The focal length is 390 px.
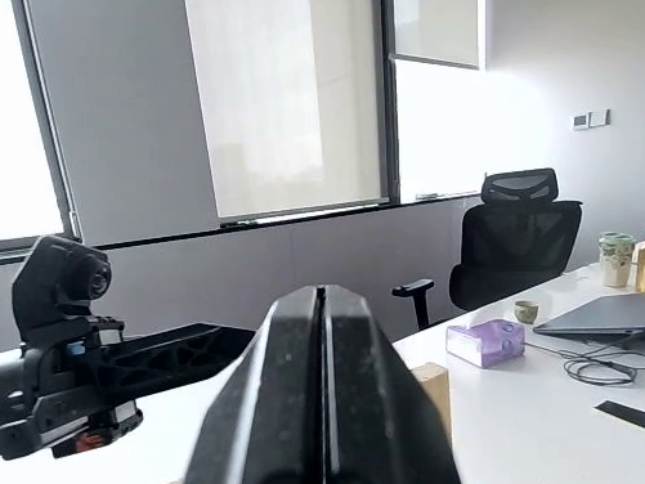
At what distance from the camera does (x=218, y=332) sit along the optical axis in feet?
0.695

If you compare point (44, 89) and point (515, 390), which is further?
point (44, 89)

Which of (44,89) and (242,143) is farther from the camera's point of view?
(242,143)

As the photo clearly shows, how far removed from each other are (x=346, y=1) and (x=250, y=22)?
527 millimetres

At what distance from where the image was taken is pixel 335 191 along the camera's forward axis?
1967 millimetres

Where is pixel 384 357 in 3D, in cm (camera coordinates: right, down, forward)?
(1.1, 2.1, 6.8)

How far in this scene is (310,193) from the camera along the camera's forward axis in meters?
1.884

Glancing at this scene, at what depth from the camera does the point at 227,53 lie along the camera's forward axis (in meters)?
1.599

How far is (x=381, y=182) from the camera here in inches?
83.96

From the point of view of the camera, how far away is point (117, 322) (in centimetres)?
22.5

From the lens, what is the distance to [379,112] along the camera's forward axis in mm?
2073

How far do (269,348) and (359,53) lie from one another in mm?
2121

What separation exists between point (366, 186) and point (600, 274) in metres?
1.146

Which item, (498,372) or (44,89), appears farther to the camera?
(44,89)

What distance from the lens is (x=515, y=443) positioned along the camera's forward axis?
511 millimetres

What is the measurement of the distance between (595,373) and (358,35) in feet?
5.892

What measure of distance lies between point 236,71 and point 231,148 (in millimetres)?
298

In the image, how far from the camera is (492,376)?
27.05 inches

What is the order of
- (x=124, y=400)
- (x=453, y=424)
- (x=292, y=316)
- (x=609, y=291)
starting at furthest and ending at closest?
1. (x=609, y=291)
2. (x=453, y=424)
3. (x=124, y=400)
4. (x=292, y=316)

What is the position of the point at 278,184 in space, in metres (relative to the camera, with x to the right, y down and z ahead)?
(-0.196, -0.254, 1.783)

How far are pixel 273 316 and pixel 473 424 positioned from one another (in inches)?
23.32

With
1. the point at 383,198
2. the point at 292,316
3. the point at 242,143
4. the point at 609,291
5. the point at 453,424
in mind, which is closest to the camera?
the point at 292,316

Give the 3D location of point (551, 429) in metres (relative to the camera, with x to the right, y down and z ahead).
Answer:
(0.327, 0.267, 0.532)
